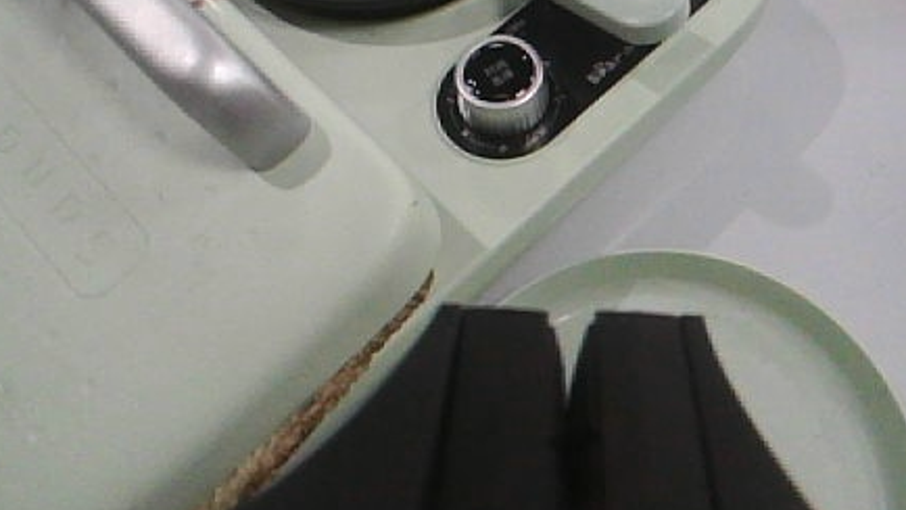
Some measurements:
Input: which direction does the silver knob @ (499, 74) need to be dragged to reach the plate @ (825, 410), right or left?
Output: right
Input: With the plate @ (825, 410) as the reference, is the silver knob down or up on screen?
Output: up
Input: Is the silver knob narrow enough to go between the gripper's fingers at their full opening of 5 cm? (Y/N)
Output: Y
